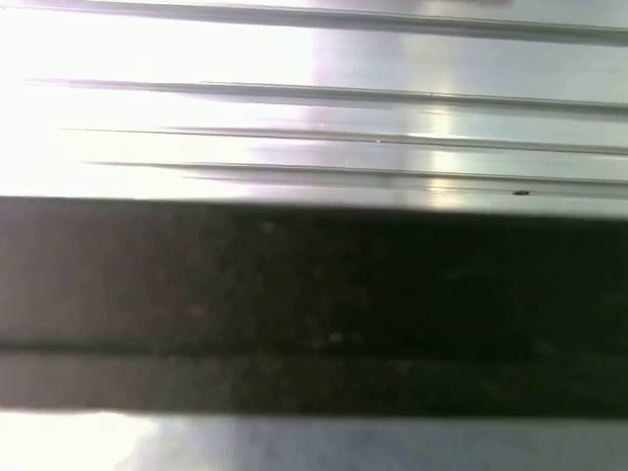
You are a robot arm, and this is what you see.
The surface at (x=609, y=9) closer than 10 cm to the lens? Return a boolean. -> False
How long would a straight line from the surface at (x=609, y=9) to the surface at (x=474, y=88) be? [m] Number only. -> 0.082
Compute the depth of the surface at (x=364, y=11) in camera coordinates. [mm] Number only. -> 201
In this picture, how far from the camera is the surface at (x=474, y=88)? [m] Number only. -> 0.205
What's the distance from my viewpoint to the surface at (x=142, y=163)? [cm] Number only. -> 19.8
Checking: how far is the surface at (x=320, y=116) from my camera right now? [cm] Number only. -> 20.2
